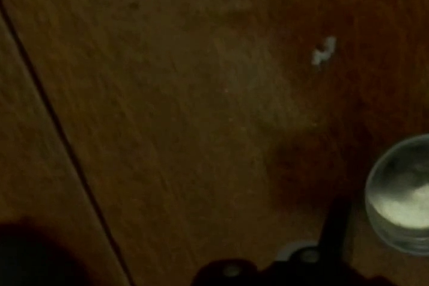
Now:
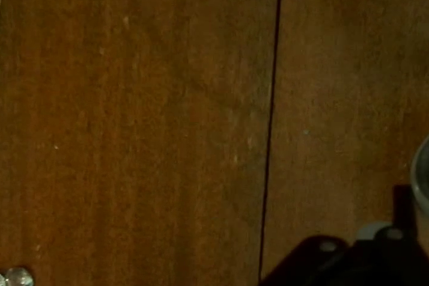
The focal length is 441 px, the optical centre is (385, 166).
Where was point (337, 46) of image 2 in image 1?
out of view
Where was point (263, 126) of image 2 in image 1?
out of view
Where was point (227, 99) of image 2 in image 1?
out of view
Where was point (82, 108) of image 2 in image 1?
out of view
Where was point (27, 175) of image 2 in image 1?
out of view
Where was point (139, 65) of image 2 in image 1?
out of view
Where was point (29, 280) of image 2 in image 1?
out of view
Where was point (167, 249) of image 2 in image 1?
out of view
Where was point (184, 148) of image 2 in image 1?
out of view
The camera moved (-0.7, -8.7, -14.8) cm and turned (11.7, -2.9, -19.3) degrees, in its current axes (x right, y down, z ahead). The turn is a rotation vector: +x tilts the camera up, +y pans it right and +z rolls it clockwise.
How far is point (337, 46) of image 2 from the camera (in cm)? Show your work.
Same point in image 1: out of view, so can't triangulate
Estimated depth ≈ 28.2 cm
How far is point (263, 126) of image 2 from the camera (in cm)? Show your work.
Same point in image 1: out of view, so can't triangulate
Estimated depth ≈ 28.9 cm
